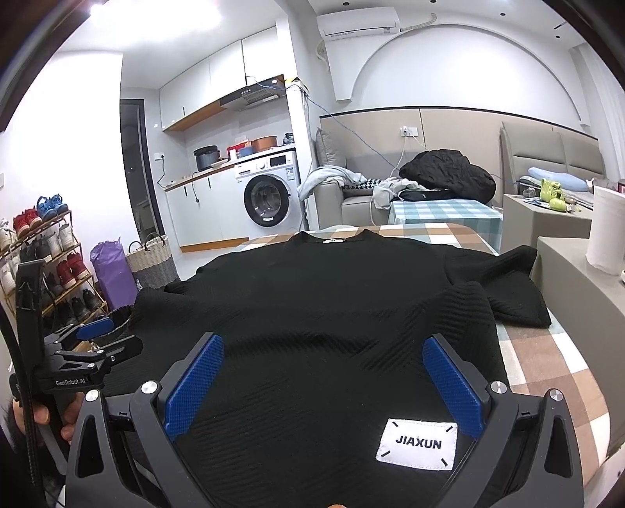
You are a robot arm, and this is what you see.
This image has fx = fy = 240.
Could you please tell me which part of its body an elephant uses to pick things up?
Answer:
An elephant uses its trunk to pick things up.
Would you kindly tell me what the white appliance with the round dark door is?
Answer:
A front-loading washing machine
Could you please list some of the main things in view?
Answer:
A black top on a checkered tablecloth, a gripper with blue pads, a shoe rack, a sofa, kitchen cabinets and an air conditioner are in view.
I'm checking: the spot at pixel [371, 98] further than 100 cm from the camera? Return JSON.
Answer:
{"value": true}
the depth at the white JIAXUN label at [417, 444]? In centimeters, please. Return JSON.
Answer:
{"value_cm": 12}
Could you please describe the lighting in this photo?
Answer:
The room is brightly lit, with a strong glare on the ceiling at the upper left.
